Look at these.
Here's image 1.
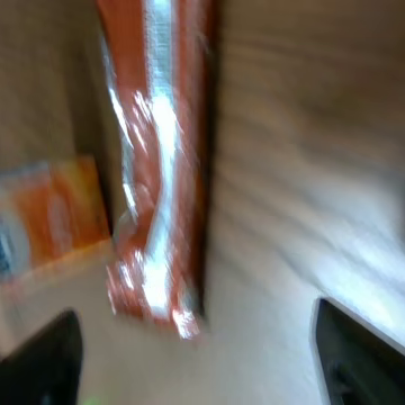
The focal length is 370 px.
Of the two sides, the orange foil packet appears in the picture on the left.
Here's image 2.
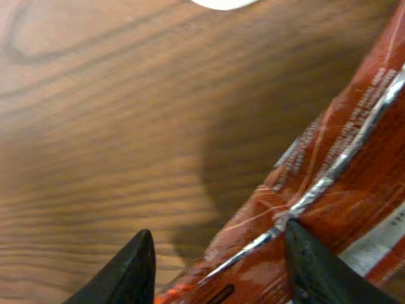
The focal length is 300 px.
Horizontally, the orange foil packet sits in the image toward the right.
